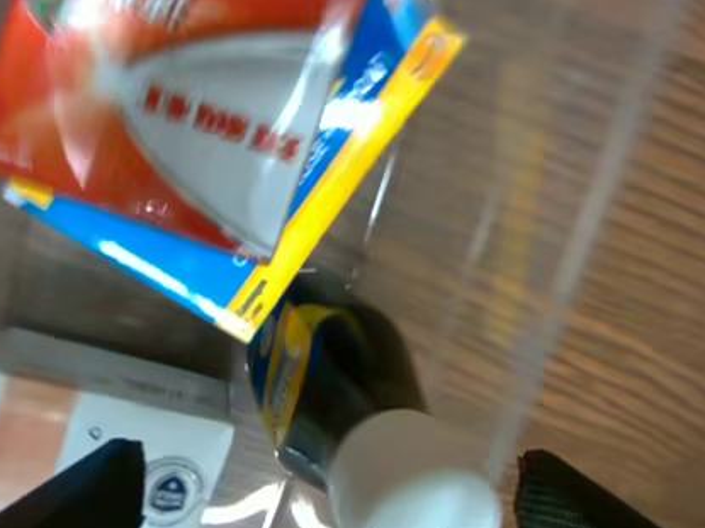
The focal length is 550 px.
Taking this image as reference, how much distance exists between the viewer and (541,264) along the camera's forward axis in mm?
234

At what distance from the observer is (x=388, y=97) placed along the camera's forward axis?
0.16 m

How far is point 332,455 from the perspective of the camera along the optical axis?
11.6cm

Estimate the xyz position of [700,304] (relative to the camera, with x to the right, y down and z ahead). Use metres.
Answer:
(0.163, 0.019, 0.263)

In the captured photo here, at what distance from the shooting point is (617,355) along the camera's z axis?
0.839ft

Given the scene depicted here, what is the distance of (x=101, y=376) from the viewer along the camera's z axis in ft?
0.54

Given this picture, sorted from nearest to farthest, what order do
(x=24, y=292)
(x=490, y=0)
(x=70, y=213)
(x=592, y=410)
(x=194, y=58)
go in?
(x=194, y=58) → (x=70, y=213) → (x=24, y=292) → (x=490, y=0) → (x=592, y=410)

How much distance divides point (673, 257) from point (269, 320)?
0.624 feet

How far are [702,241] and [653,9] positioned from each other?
0.10 metres

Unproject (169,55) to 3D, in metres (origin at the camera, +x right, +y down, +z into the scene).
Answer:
(-0.039, -0.045, 0.117)

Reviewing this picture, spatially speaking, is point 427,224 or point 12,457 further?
point 427,224

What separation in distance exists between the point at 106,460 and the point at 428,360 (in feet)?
0.53

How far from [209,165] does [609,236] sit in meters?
0.18

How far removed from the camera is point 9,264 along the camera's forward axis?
175 mm

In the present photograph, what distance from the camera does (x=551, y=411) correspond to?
0.25 m

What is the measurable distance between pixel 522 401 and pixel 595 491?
17.7 centimetres

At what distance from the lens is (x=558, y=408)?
25.2 cm

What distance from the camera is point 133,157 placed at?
12.0 centimetres

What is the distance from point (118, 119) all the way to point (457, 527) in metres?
0.11

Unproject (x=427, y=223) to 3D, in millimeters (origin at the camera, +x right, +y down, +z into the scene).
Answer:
(28, -16, 215)

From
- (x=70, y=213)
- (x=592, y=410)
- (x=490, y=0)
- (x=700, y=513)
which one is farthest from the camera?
(x=700, y=513)

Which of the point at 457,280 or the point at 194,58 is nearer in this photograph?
the point at 194,58

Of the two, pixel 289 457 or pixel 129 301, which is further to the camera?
pixel 129 301
